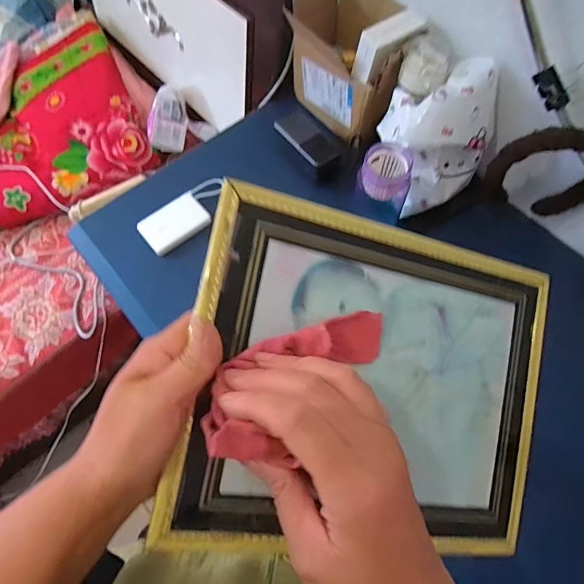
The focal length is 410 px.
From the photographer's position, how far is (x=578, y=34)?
0.496m

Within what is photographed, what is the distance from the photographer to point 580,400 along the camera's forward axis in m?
0.681

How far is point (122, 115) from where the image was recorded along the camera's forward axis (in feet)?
3.548

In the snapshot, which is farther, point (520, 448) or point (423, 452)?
point (520, 448)

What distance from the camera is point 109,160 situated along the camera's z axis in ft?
3.517

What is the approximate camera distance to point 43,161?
3.599ft

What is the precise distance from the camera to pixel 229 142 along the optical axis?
76.7cm

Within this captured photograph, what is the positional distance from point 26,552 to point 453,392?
10.41 inches

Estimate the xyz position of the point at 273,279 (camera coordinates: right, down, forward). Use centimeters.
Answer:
(-1.1, -0.7, 24.5)

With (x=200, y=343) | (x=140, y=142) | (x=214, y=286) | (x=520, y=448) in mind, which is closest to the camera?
(x=200, y=343)

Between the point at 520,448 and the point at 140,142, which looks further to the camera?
the point at 140,142

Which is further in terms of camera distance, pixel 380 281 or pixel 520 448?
pixel 520 448

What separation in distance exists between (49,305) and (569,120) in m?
1.062

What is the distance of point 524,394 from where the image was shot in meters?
0.303

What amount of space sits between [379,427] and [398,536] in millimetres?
44

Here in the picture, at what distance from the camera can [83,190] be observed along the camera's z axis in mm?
1059

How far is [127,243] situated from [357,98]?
1.492 ft

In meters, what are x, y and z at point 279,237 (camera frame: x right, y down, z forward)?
(-0.008, -0.033, 0.248)

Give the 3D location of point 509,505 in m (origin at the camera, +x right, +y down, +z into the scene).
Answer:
(0.158, 0.155, 0.296)

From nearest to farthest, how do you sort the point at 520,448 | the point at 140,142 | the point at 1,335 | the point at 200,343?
the point at 200,343, the point at 520,448, the point at 1,335, the point at 140,142

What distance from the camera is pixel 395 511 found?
0.173 m

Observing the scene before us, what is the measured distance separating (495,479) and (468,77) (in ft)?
1.723

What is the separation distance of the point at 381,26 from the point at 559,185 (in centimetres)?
35.7
